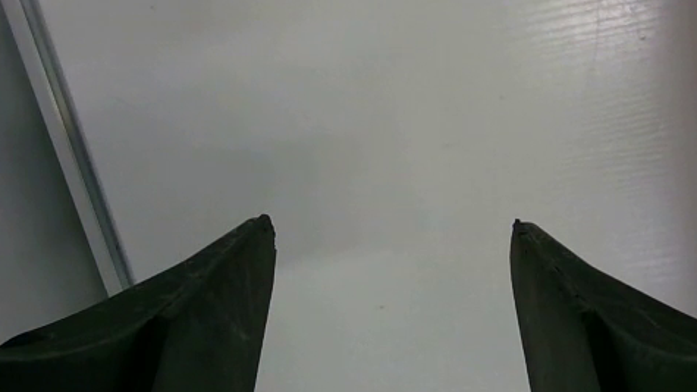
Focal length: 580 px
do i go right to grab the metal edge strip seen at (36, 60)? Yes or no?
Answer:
no
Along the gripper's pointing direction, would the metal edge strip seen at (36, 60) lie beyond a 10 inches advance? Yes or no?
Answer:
no
